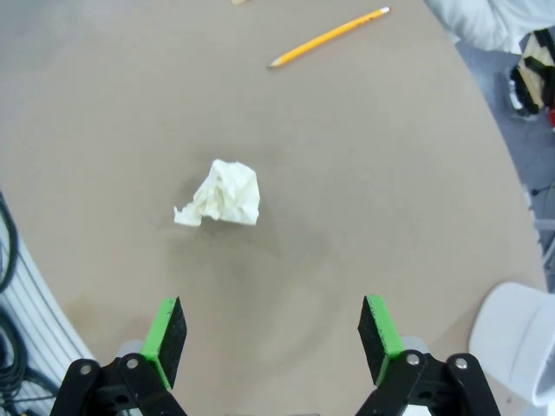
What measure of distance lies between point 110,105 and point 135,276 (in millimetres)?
183

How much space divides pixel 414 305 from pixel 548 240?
182.8cm

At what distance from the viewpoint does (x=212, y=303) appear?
31.4cm

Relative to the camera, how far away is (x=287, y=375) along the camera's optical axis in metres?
0.329

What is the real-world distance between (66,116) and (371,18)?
1.213ft

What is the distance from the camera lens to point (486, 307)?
34.8 centimetres

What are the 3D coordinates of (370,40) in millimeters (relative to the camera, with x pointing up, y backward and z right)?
(208, -320, 108)

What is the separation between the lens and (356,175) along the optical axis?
0.325m

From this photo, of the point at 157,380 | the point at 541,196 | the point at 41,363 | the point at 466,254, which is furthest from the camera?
the point at 541,196

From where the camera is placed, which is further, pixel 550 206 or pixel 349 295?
pixel 550 206

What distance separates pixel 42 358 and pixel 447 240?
68.0 centimetres

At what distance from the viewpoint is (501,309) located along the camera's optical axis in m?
0.321

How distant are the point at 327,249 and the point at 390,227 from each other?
0.251 feet

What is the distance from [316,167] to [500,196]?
0.268m

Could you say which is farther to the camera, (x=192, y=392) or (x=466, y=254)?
(x=466, y=254)

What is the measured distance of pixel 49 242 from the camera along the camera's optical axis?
0.939ft

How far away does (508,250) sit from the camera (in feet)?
1.189

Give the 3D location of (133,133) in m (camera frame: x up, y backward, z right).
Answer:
(0.087, -0.293, -0.149)

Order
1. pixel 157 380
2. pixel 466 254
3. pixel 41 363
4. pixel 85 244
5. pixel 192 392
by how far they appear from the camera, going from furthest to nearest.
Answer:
1. pixel 41 363
2. pixel 466 254
3. pixel 192 392
4. pixel 85 244
5. pixel 157 380

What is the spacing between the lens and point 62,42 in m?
0.271

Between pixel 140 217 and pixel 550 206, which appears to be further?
pixel 550 206

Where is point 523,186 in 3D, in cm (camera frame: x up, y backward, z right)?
(16.7, -133.8, 132.5)

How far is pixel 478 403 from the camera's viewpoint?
0.065 m
